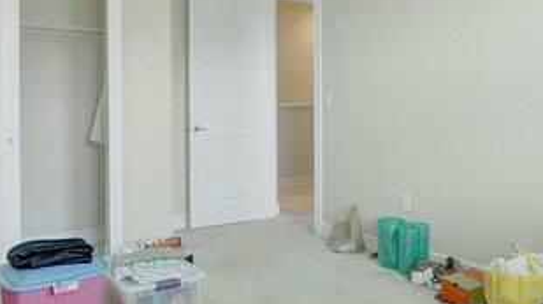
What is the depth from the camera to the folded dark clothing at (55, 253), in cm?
229.3
